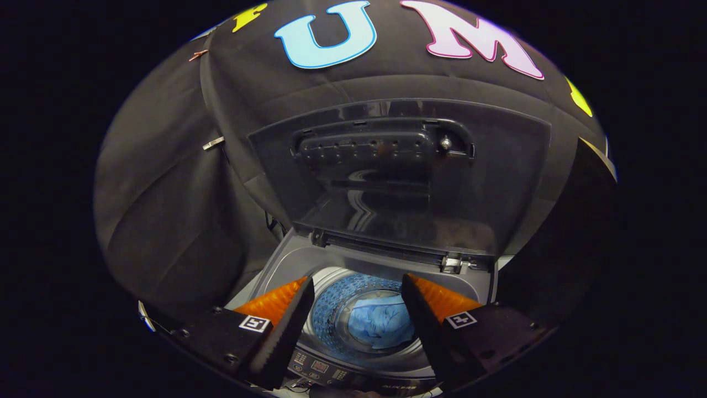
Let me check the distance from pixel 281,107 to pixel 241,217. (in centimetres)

70.2

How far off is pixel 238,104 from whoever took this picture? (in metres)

0.492

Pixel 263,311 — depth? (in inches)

3.2

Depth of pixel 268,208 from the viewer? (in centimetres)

89.0

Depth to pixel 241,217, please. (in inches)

33.3

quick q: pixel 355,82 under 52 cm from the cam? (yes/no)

yes

